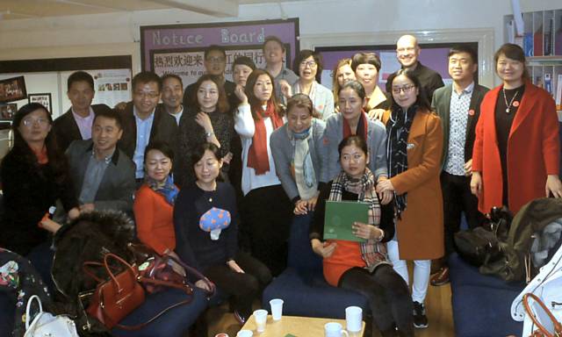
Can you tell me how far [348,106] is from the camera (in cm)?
346

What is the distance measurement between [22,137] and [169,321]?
1.60 m

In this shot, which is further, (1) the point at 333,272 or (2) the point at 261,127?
(2) the point at 261,127

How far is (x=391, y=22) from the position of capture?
4797 millimetres

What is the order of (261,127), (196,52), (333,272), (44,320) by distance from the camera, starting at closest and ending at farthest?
(44,320) < (333,272) < (261,127) < (196,52)

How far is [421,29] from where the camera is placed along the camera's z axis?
4.73 m

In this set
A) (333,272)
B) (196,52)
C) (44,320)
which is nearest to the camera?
(44,320)

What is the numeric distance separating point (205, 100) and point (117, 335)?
73.6 inches

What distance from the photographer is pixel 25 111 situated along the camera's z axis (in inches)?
136

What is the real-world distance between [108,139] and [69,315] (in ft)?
4.65

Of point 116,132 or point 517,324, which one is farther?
point 116,132

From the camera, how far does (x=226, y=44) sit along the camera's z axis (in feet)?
17.0

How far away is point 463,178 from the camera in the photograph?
149 inches

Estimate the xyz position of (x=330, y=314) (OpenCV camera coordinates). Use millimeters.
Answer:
(261, 770, 2900)

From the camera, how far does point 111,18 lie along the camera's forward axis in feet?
17.9

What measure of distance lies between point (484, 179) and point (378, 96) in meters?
0.92

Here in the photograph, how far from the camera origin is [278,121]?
396cm

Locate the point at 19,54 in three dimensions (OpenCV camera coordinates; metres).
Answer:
(-2.74, -1.19, 5.78)

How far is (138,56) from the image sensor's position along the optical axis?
17.7 feet

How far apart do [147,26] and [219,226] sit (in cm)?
280

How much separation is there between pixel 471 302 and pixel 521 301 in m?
0.40

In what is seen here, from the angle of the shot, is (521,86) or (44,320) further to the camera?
(521,86)

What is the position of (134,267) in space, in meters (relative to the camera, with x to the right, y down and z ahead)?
(-0.80, 0.54, 3.02)
